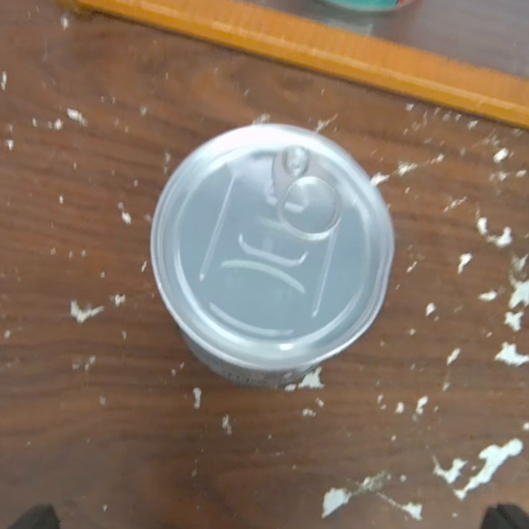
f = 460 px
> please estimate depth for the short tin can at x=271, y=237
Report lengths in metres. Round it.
Roughly 0.15 metres.
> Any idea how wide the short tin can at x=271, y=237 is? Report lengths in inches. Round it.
Roughly 3 inches.
